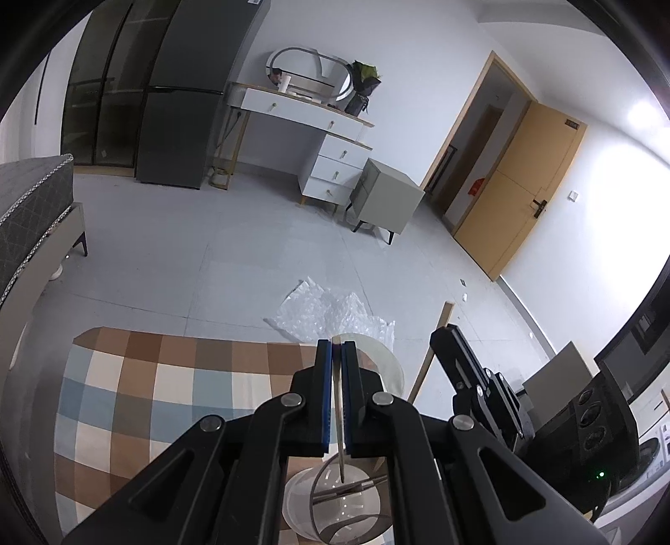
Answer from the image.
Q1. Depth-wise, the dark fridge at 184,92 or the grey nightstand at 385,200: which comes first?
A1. the dark fridge

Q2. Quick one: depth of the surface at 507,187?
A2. approx. 2.16 m

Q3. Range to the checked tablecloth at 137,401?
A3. approx. 0.26 m

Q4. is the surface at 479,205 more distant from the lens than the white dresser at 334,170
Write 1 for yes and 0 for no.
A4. 1

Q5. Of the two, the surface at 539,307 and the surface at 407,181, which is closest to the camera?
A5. the surface at 407,181

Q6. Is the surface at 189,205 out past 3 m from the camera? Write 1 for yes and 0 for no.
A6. 0

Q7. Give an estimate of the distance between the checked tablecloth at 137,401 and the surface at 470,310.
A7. approx. 1.88 m

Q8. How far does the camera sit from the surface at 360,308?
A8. approx. 1.12 m

